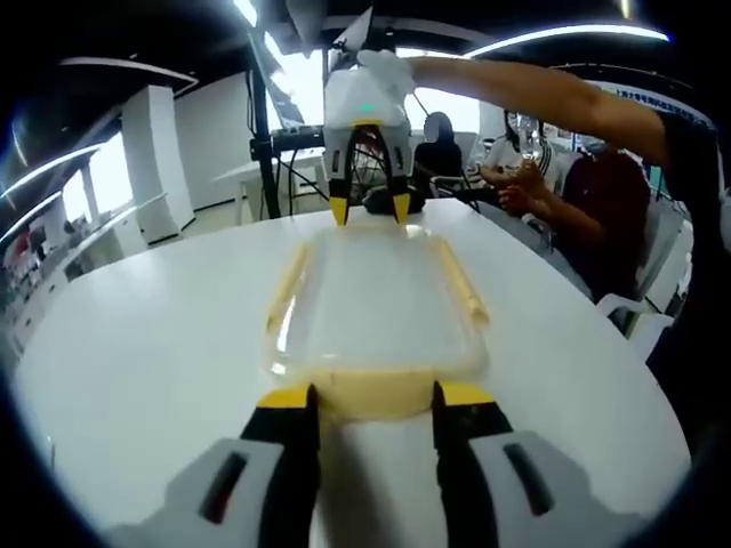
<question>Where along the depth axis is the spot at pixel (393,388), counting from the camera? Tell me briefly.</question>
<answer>The spot at pixel (393,388) sits 0.106 metres from the camera.</answer>
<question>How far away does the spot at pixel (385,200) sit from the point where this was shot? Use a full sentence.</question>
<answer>The distance from the camera to the spot at pixel (385,200) is 0.361 metres.</answer>
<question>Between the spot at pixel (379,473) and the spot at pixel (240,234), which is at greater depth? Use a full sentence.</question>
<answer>When the spot at pixel (379,473) and the spot at pixel (240,234) are compared by camera distance, the farther is the spot at pixel (240,234).</answer>
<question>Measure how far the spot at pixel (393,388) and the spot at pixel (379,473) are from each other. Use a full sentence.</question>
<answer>The 3D distance between the spot at pixel (393,388) and the spot at pixel (379,473) comes to 0.047 metres.</answer>
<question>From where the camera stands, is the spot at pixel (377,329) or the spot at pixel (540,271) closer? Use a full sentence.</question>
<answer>Out of the spot at pixel (377,329) and the spot at pixel (540,271), closest to the camera is the spot at pixel (377,329).</answer>
